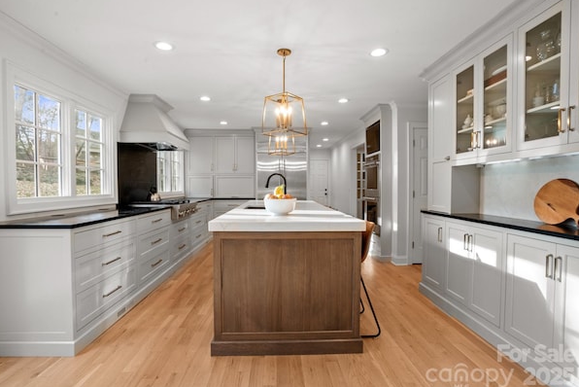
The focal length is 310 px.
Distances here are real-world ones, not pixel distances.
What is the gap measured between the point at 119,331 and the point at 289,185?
14.3ft

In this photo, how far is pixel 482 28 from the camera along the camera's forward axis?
2412 millimetres

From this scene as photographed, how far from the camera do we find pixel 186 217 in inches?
178

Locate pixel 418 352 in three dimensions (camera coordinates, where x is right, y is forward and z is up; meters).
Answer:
(0.89, 2.14, -1.10)

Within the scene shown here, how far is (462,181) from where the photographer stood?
2935 millimetres

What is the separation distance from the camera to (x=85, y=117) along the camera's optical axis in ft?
10.8

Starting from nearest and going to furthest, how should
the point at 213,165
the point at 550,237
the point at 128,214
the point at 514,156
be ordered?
the point at 550,237 → the point at 514,156 → the point at 128,214 → the point at 213,165

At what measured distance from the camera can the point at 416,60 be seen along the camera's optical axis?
3001 mm

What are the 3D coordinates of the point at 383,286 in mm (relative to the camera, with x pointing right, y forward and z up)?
(1086, 3574, -1078)

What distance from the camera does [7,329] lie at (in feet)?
6.77

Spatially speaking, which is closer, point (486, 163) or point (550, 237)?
point (550, 237)

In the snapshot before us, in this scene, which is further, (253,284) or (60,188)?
(60,188)

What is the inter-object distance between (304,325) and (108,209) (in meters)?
2.74

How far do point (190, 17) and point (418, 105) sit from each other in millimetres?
3354

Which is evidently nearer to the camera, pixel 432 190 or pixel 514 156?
pixel 514 156

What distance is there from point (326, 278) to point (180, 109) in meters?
3.89

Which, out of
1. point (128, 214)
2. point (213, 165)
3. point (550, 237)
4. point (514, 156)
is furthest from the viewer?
point (213, 165)

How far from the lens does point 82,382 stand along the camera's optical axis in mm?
1794

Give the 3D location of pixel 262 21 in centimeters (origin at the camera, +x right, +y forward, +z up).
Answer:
(-20, 228, 127)

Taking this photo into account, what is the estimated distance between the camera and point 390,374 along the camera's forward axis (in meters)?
1.88

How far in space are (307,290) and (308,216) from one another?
57cm

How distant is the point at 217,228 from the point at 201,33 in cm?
160

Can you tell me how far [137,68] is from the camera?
314 centimetres
